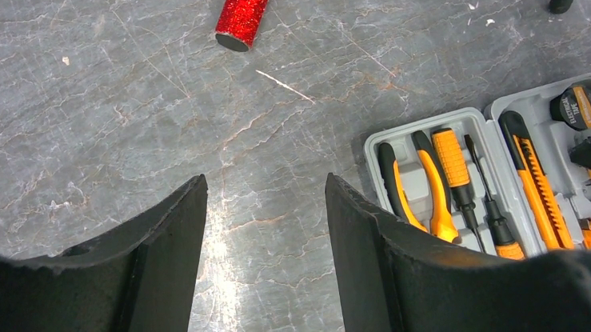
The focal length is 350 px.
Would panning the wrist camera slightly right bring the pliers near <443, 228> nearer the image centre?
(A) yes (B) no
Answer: A
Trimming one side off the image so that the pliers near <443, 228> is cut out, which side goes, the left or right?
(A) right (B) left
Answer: A
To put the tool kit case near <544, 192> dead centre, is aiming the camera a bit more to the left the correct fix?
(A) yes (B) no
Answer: B
